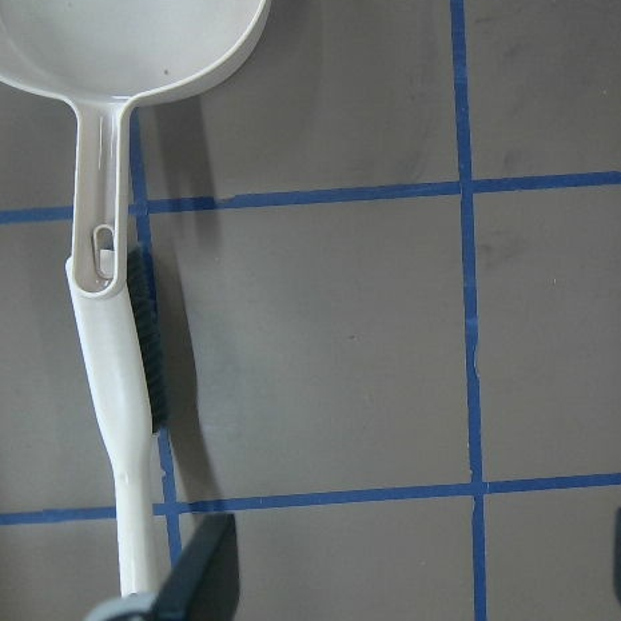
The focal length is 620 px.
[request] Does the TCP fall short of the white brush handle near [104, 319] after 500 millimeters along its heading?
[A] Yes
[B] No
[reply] [B] No
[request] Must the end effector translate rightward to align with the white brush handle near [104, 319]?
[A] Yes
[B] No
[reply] [B] No
